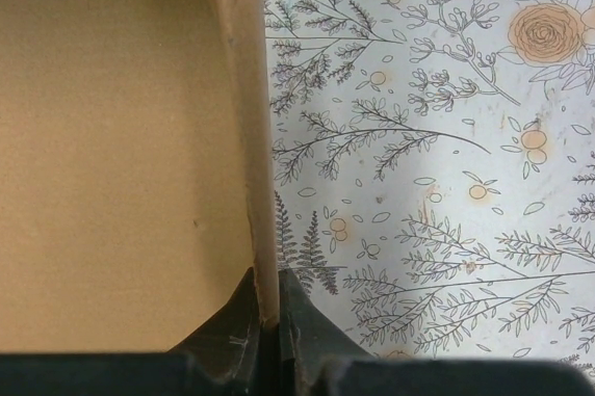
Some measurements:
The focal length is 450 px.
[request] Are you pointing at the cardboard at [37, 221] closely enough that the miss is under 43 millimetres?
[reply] No
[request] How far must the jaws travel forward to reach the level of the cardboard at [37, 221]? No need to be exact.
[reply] Close to 2 centimetres.
